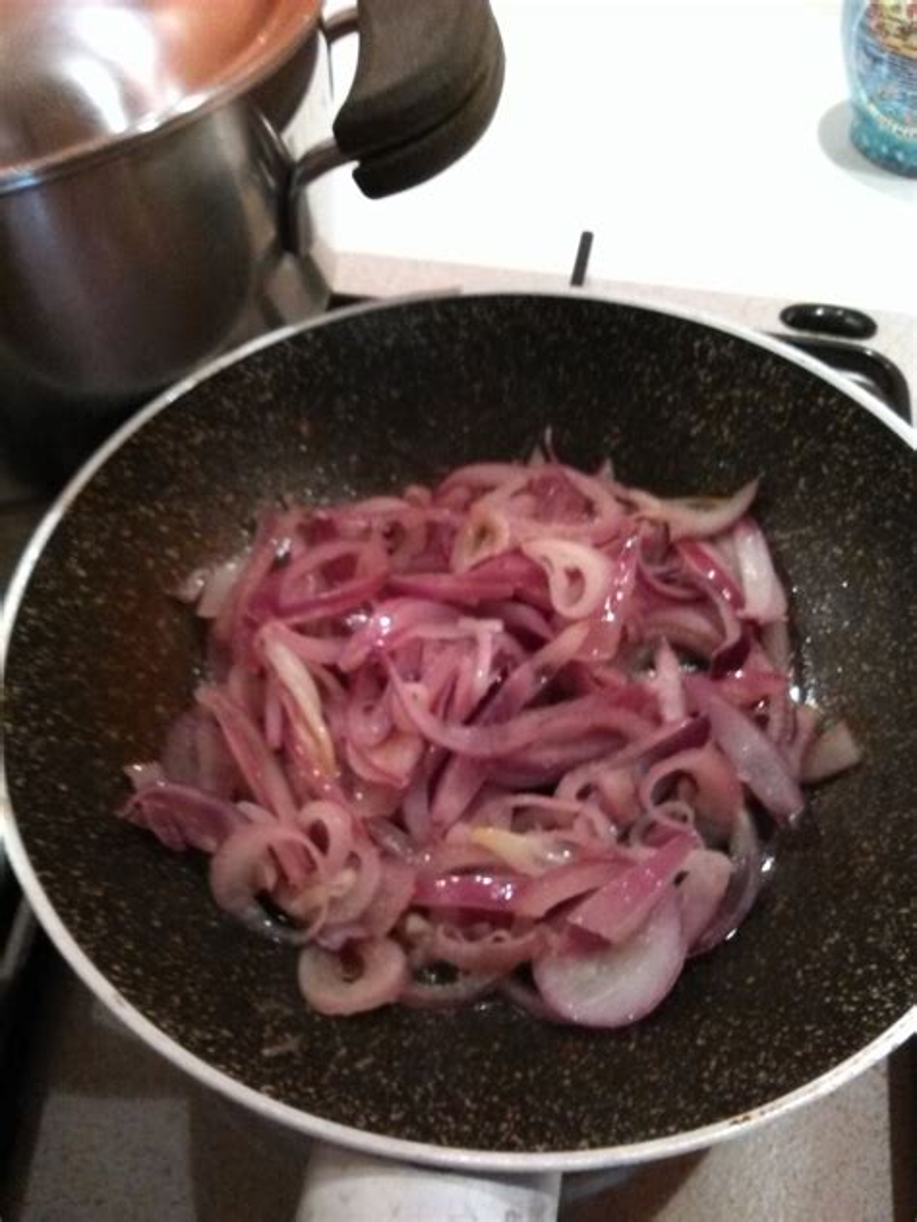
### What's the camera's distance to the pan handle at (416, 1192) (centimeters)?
Around 41.0 centimetres.

